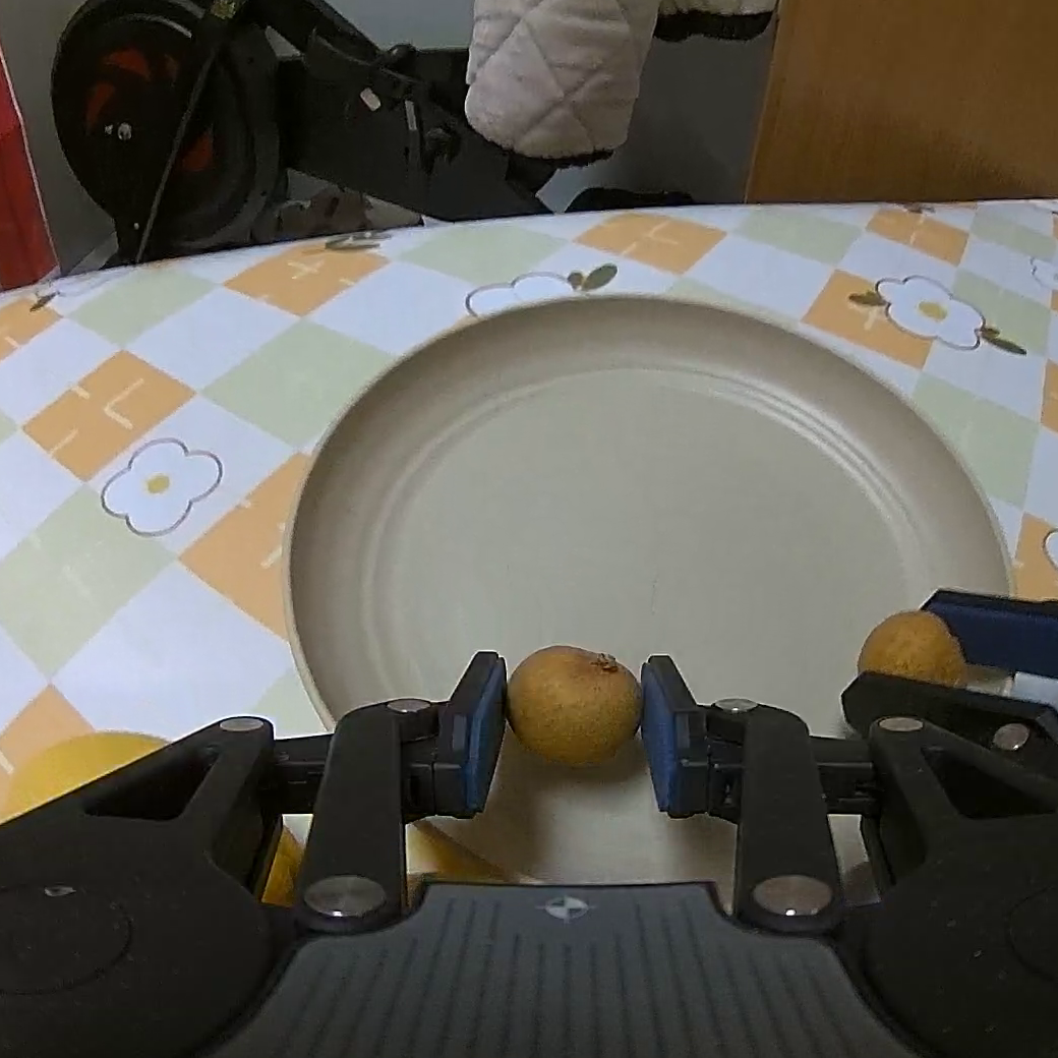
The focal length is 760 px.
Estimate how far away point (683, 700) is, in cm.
12.4
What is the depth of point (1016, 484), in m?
0.245
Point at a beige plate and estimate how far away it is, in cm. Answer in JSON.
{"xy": [645, 455], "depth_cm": 23.5}
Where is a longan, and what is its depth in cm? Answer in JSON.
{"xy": [574, 705], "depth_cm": 13.9}
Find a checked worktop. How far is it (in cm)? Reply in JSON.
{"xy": [75, 435], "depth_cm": 23.7}
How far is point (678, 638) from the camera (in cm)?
19.7
